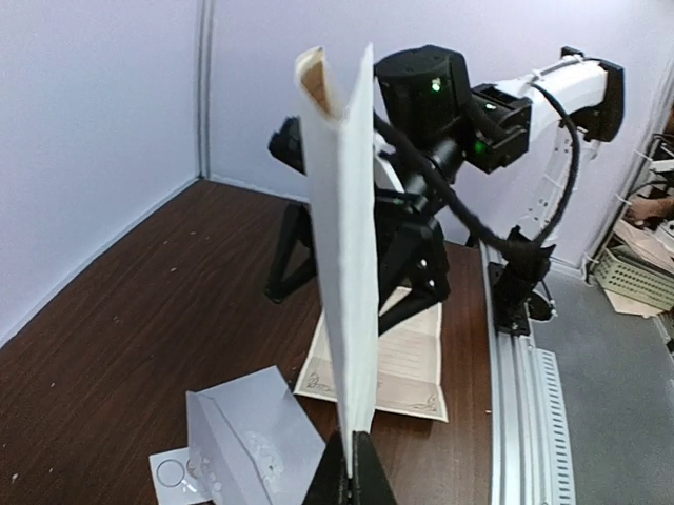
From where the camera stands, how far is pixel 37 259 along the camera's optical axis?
16.87 inches

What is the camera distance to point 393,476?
1.144ft

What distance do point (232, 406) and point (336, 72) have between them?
650mm

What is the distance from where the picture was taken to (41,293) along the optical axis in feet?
1.459

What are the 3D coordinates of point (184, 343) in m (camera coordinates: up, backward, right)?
(-0.110, -0.448, -0.223)

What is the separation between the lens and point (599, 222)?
686 mm

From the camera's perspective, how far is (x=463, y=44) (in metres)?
0.575

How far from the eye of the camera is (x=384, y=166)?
25.7cm

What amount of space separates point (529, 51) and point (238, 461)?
0.814 meters

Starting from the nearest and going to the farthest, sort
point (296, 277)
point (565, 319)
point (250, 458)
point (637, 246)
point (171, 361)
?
1. point (296, 277)
2. point (250, 458)
3. point (171, 361)
4. point (565, 319)
5. point (637, 246)

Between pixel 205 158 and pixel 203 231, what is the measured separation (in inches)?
11.91

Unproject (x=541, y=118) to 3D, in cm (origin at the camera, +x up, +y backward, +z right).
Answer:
(14.8, -30.4, 19.9)

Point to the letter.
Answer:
[348,233]

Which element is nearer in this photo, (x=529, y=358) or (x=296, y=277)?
(x=296, y=277)

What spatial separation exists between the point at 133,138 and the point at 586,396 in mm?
946

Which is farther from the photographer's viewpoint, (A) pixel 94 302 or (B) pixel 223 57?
(B) pixel 223 57

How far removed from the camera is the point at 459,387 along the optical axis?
0.460m

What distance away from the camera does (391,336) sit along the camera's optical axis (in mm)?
519
